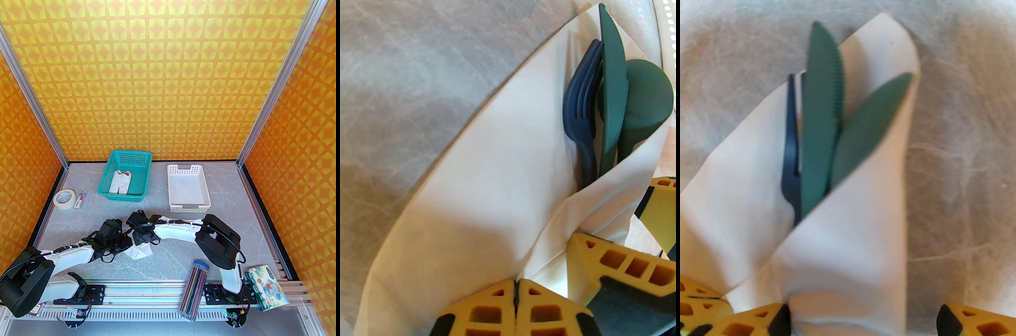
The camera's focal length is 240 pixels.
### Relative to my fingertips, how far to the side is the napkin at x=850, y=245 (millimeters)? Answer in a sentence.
To be in line with the napkin at x=850, y=245, the fingertips should slide 5 millimeters to the left.

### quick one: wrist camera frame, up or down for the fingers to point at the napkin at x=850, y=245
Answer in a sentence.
Aiming the end effector at the napkin at x=850, y=245 requires, in the camera image, a move up.

